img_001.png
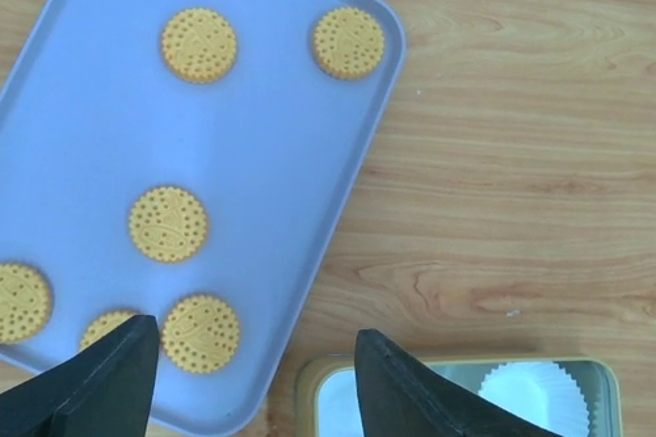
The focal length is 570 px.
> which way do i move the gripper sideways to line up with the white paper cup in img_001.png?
right
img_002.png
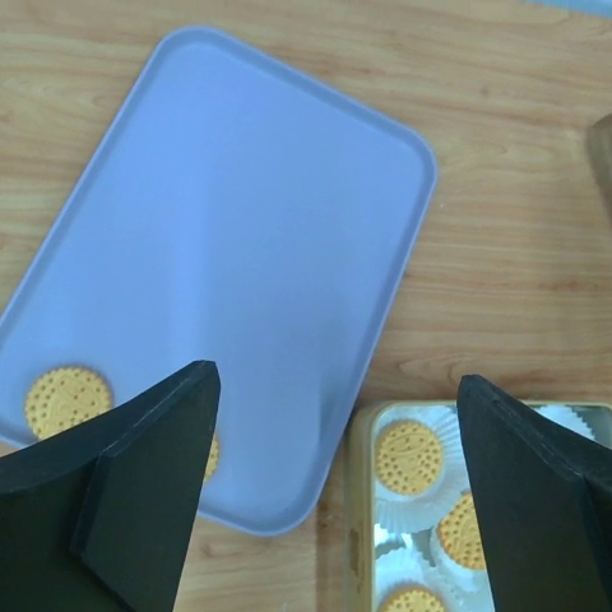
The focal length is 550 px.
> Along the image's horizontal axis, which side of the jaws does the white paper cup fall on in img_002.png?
right
